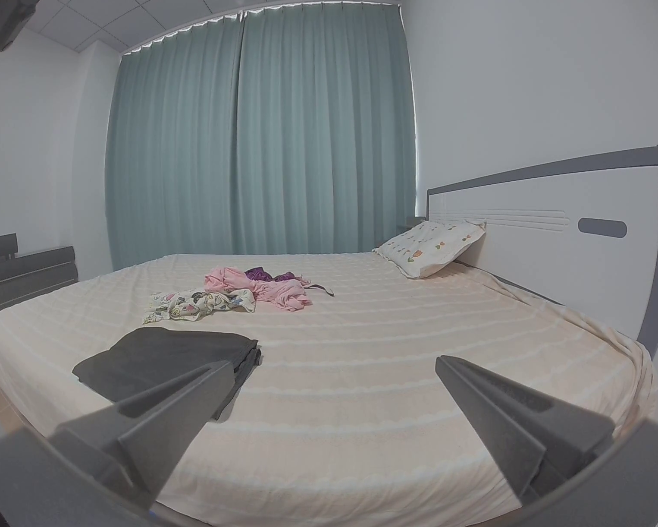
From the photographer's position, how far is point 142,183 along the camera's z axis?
1.794m

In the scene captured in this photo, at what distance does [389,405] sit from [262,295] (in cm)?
54.3

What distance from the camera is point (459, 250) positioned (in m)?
0.885

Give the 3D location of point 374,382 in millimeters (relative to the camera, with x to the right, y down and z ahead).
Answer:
(79, 207, 361)

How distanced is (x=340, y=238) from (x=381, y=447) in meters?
1.747

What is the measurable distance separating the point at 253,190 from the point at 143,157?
52.27 inches

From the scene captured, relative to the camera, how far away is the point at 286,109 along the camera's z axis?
167.1cm

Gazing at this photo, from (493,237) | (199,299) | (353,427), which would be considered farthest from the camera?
(493,237)

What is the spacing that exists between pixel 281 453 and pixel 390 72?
2.434 m

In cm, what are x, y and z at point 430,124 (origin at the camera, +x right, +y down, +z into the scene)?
(74.8, -101.2, 138.1)

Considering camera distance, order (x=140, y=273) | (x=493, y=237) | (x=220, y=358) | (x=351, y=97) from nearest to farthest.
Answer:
(x=220, y=358)
(x=493, y=237)
(x=140, y=273)
(x=351, y=97)

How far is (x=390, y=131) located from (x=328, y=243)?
1.121 meters

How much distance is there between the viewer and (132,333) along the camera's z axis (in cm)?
41.4

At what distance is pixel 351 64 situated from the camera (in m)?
1.564

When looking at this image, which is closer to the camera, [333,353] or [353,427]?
[353,427]

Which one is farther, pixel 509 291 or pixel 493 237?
pixel 493 237

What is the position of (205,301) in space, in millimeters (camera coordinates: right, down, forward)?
(-366, 115, 608)

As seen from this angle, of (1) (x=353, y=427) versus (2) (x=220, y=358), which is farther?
(2) (x=220, y=358)

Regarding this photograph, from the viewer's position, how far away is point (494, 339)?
0.438 metres

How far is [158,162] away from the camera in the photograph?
1.754m

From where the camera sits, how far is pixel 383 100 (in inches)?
64.51

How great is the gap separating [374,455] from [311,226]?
5.830 ft

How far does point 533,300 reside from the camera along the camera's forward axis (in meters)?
0.574
